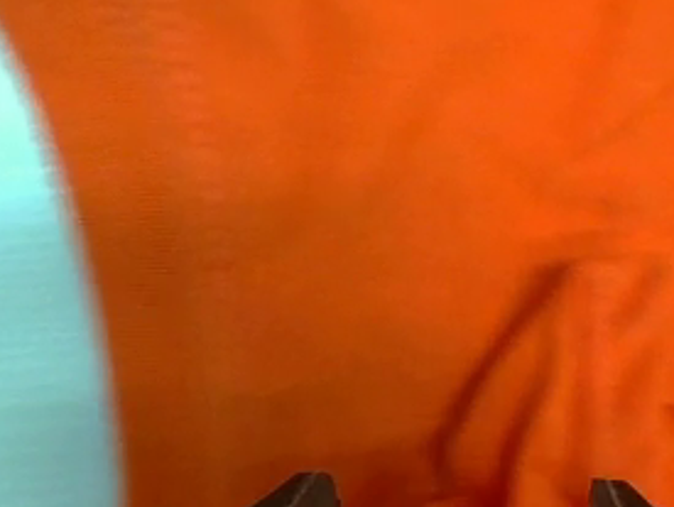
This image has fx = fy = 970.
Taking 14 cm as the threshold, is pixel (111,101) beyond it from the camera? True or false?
true
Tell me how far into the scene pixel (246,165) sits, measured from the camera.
19.5 cm
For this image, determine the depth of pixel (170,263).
19.7 cm
